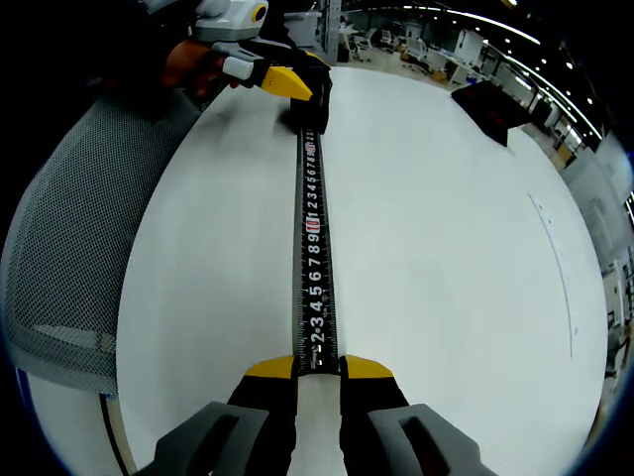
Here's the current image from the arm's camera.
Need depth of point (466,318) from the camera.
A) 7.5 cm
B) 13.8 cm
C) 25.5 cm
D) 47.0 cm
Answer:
B
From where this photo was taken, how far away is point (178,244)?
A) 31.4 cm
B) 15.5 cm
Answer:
B
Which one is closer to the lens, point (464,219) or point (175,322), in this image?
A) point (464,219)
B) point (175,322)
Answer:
B
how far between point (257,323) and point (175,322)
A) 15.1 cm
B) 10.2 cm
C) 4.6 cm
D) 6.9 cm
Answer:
D
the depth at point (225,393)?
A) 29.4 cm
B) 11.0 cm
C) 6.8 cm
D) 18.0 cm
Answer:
B
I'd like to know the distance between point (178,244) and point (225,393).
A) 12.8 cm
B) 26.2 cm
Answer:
A
